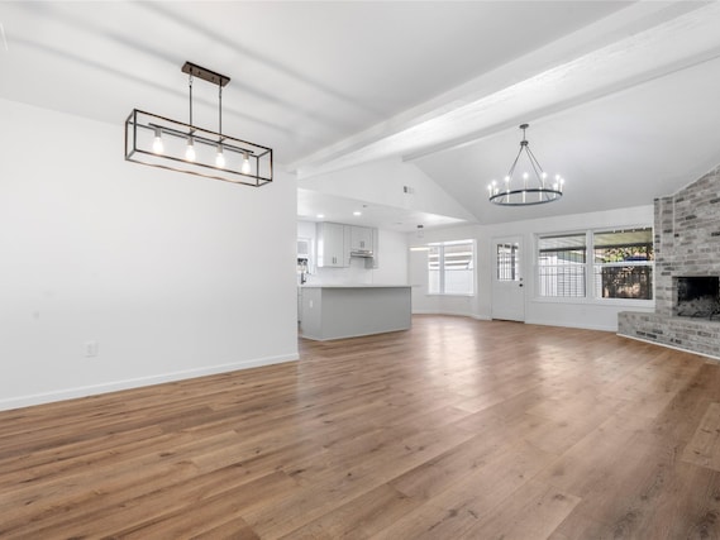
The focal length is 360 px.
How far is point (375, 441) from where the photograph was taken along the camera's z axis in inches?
91.9

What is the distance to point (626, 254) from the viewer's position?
7.08m

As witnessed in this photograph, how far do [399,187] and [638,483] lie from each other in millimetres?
5966

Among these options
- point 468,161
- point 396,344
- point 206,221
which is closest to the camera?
point 206,221

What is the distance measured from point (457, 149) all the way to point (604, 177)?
102 inches

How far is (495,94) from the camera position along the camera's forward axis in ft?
9.12

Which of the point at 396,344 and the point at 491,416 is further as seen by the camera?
the point at 396,344

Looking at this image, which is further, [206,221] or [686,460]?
[206,221]

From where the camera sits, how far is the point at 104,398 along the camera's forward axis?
3.21 metres

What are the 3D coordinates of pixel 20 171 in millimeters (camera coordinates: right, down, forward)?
(-2828, -824, 3057)

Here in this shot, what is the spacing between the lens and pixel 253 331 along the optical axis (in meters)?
4.33

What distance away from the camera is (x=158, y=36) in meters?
2.19

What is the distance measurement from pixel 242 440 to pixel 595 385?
3.26 m

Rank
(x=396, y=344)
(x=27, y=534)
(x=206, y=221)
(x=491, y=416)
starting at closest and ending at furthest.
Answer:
1. (x=27, y=534)
2. (x=491, y=416)
3. (x=206, y=221)
4. (x=396, y=344)

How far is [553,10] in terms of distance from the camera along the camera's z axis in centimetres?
198

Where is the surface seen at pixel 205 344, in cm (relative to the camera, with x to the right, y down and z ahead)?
(-167, 81, 396)

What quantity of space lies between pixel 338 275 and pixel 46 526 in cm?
784

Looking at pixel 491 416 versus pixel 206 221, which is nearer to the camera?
pixel 491 416

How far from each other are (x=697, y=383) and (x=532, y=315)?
476 cm

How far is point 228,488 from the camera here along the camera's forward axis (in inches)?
72.0

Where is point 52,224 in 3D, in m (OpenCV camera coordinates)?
(-2.67, -0.40, 3.18)

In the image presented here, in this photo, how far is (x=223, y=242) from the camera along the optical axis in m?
4.10

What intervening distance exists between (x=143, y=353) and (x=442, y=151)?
5.41 m
